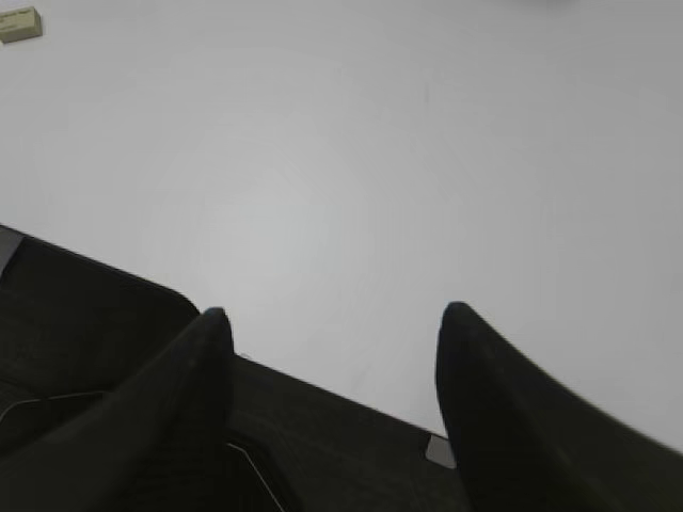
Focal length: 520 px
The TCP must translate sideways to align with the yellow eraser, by twenty-four centimetres left.
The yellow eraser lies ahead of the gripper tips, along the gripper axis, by thirty-five centimetres.
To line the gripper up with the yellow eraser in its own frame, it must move five centimetres up.
